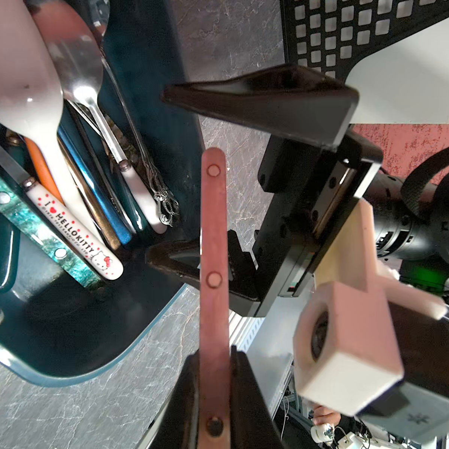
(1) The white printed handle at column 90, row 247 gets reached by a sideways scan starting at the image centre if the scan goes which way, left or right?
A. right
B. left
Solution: B
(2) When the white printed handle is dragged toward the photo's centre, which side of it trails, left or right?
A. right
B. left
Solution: B
